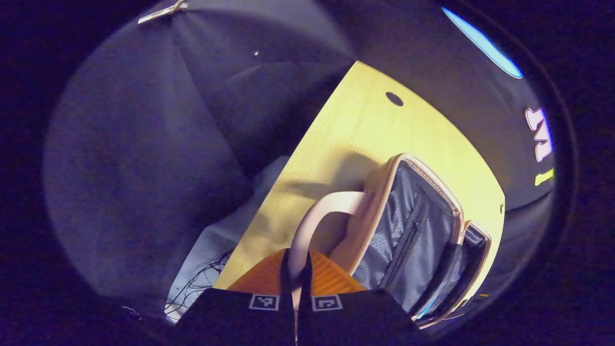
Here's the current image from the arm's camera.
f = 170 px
1. Please compare point (308, 288) and point (333, 180) and say which is nearer to the camera.
Point (308, 288)
2. Is point (253, 80) less than 20 inches out from the lens? True or false?
True
3. Quick one: point (350, 173) or point (331, 53), which is farther out from the camera?
Point (331, 53)
4. Measure point (308, 288) to point (221, 166), straight line. Round it.
18 inches
5. Work out how far point (331, 53) is from point (253, 80). Round it.
10 inches
6. I need to know if point (245, 111) is closer than 9 inches to the camera. True or false?
False
7. Need depth of point (221, 166) from the camera. Round it.
18 inches
